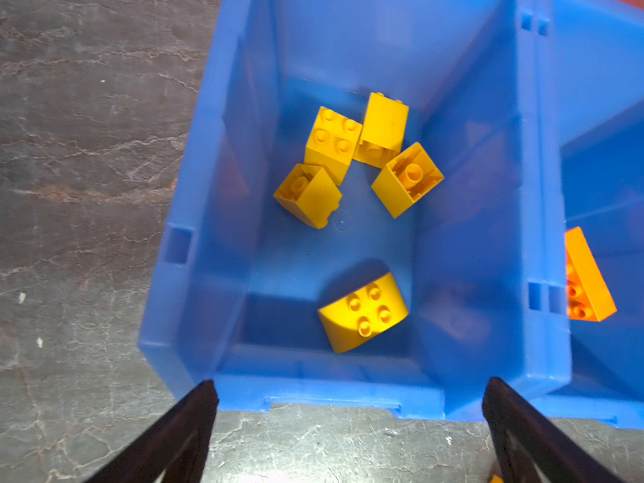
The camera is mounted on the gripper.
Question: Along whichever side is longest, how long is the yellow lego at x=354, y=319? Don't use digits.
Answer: Fifty-nine millimetres.

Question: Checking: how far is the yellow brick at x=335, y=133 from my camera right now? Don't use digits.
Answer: One hundred eighty-seven millimetres.

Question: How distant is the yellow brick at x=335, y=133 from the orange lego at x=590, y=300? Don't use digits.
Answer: Two hundred fifteen millimetres.

